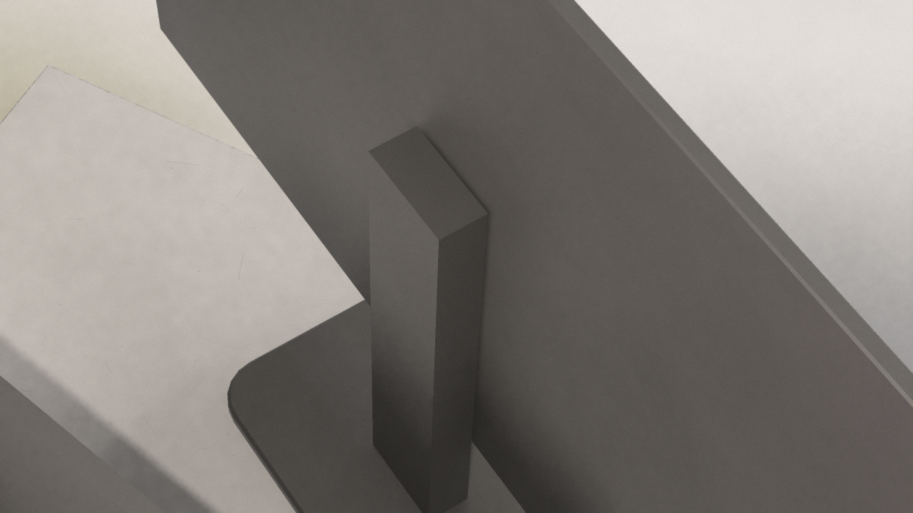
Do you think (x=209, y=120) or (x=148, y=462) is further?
(x=209, y=120)

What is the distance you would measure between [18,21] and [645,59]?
643 millimetres

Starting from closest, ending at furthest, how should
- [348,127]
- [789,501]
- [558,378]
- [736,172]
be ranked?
[789,501] < [558,378] < [348,127] < [736,172]

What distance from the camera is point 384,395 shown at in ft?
3.33

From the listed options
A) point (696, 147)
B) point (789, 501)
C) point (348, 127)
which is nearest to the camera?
point (696, 147)

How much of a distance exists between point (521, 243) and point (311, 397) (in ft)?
0.99

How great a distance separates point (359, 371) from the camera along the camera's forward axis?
110.7cm

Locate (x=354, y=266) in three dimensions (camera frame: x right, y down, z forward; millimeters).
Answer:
(-54, 5, 1048)

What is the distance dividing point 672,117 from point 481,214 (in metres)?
0.18

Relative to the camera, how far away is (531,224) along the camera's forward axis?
0.81m

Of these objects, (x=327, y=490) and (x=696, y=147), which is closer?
(x=696, y=147)

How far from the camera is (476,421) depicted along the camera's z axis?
994 mm

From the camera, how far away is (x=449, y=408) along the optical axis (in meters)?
0.96

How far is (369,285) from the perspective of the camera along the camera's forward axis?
104.2 cm

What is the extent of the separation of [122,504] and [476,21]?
252 mm

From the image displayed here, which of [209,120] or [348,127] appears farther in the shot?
[209,120]

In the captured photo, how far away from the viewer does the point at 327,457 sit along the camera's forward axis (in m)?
1.08

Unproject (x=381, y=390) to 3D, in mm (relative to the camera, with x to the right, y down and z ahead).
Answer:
(-38, 68, 1015)

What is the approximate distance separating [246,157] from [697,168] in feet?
1.90

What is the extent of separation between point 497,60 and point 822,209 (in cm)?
122.1

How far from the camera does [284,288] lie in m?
1.15

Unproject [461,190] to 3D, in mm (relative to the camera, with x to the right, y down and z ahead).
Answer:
(2, -28, 846)

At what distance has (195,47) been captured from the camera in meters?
1.11
